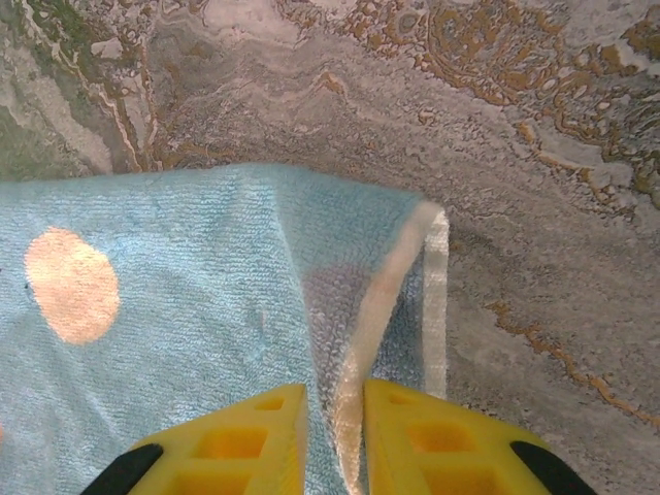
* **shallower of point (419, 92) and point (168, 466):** point (168, 466)
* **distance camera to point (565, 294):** 10 cm
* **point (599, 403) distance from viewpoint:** 10 cm
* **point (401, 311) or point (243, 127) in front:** point (401, 311)
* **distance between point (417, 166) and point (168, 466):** 9 cm
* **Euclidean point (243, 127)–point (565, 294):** 11 cm
